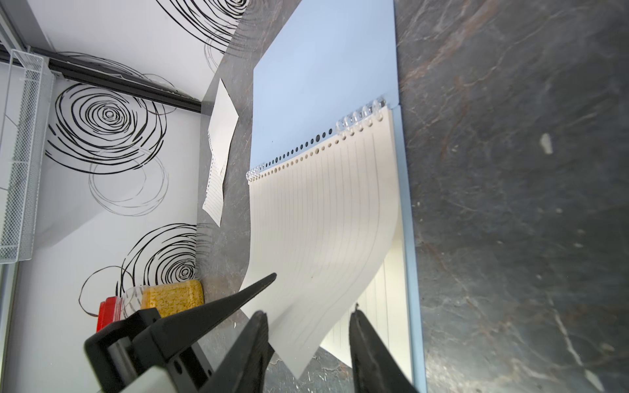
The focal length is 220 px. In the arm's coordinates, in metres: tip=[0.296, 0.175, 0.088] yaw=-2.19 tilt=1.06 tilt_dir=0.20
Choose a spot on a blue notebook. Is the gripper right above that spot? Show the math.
Blue notebook: pixel (326, 67)
Where the gripper would land: (409, 293)
Error right in the picture ≈ -0.067 m
Error up in the picture ≈ 0.193 m
Picture right, in the arm's axes = (cos(yaw), sin(yaw)) = (cos(-2.19), sin(-2.19)) = (-0.580, -0.814)
Picture up, in the arm's axes = (-sin(yaw), cos(yaw)) = (0.814, -0.580)
Move = error right × picture right + error up × picture up = -0.067 × (-0.580, -0.814) + 0.193 × (0.814, -0.580) = (0.196, -0.057) m
New position = tip + move = (0.296, 0.175) + (0.196, -0.057) = (0.492, 0.118) m
Length of the move = √(0.196² + (-0.057)²) = 0.204 m
Lined up (within 0.02 m)? 0.204 ≥ 0.02, so no
